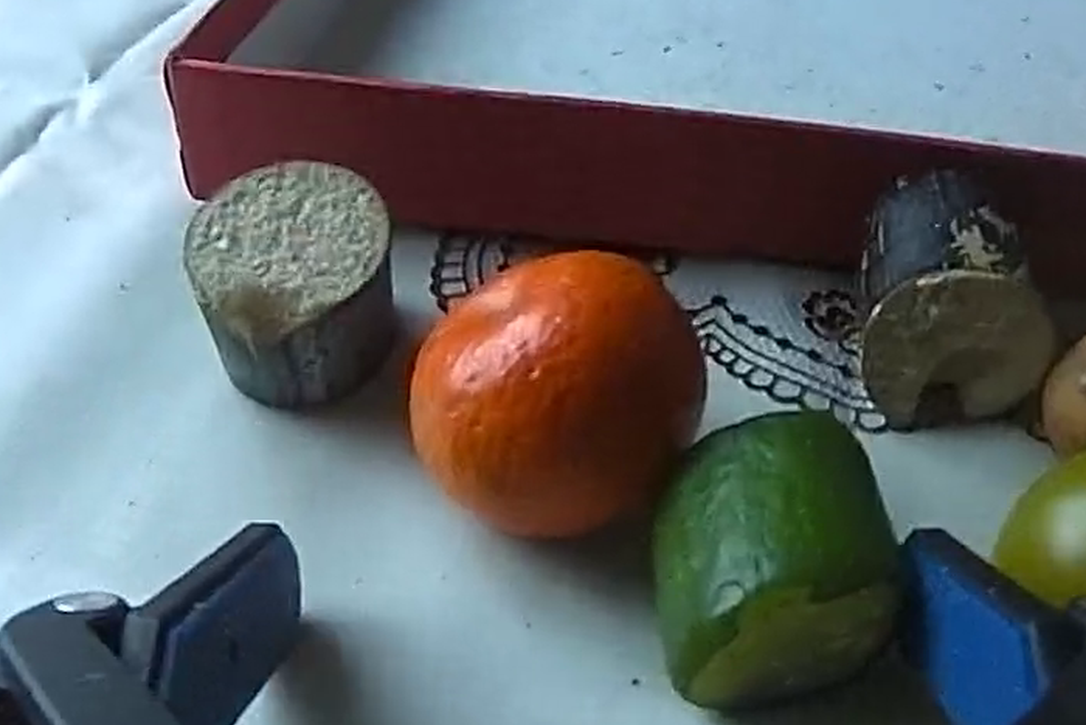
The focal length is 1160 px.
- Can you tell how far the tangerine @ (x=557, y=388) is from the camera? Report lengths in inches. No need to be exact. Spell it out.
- six inches
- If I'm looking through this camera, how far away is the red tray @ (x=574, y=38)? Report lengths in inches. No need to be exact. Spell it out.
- twelve inches
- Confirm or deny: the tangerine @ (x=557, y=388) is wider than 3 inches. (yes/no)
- no
